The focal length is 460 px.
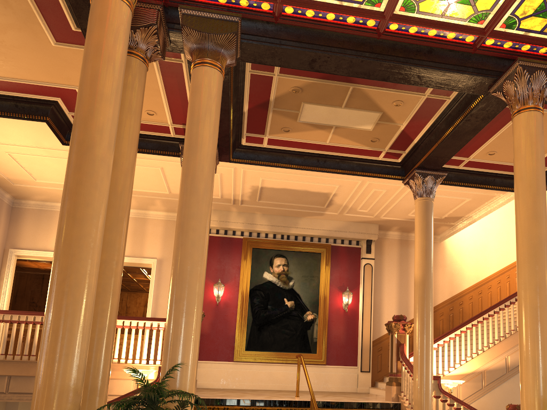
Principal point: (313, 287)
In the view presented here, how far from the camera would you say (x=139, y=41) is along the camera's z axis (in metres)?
4.97

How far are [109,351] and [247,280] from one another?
331 inches

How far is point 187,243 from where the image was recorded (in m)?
4.71

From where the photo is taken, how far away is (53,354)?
3569 mm

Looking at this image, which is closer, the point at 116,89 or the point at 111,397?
the point at 116,89

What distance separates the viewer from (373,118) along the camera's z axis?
7.61 meters

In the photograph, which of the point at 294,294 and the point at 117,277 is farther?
the point at 294,294

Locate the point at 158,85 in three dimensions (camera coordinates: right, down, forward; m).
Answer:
(-2.30, -3.02, 6.91)

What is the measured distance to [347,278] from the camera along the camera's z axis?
13.4m

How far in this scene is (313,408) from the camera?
797cm

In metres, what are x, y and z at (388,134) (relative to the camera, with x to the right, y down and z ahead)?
(1.33, -2.68, 8.12)

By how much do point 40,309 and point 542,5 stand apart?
1462 centimetres

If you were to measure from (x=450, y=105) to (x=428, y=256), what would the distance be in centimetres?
266

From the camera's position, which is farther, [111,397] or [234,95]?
[111,397]

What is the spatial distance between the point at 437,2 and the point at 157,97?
4.33 meters

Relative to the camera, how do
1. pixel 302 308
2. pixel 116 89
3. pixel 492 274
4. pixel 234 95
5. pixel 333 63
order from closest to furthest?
pixel 116 89
pixel 333 63
pixel 234 95
pixel 302 308
pixel 492 274

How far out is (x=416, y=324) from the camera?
845cm

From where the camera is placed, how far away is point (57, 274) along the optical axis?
369 cm

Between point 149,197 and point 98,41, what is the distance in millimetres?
8237

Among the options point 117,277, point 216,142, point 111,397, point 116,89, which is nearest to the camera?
point 116,89

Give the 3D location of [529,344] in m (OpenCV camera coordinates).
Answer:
(2.48, 0.64, 5.25)

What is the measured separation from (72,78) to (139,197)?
524 cm

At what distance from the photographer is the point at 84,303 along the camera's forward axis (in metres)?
3.73
